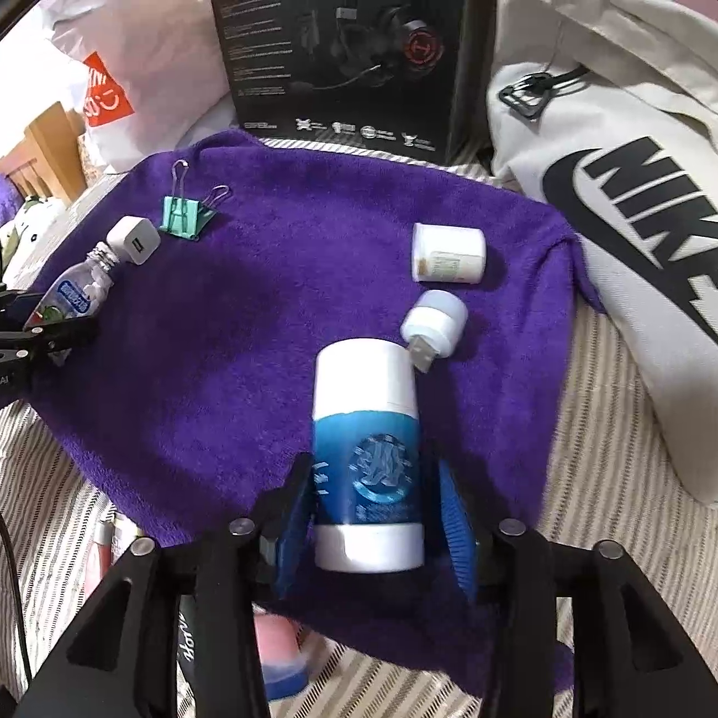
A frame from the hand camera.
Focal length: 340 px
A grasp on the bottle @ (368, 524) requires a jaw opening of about 0.03 m.
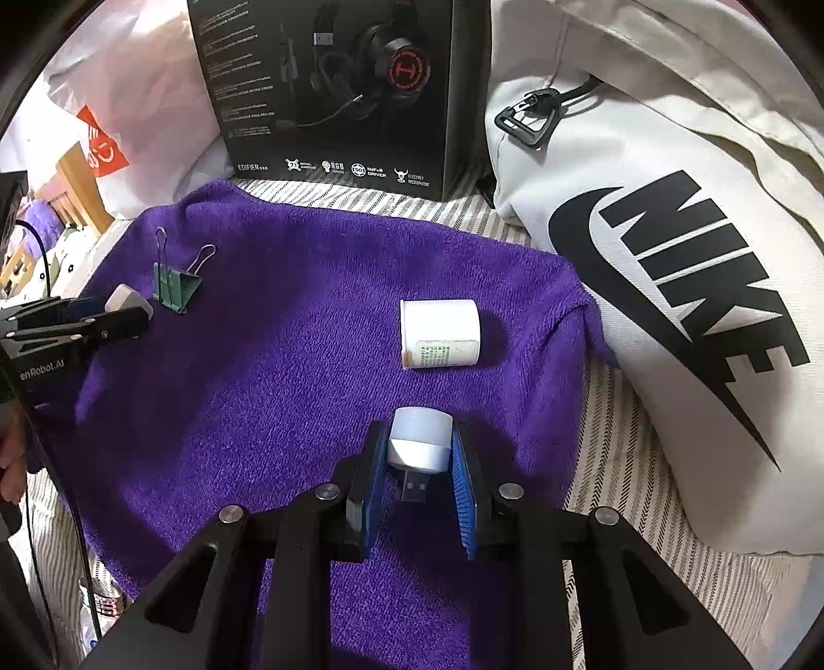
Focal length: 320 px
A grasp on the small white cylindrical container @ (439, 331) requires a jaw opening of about 0.03 m.
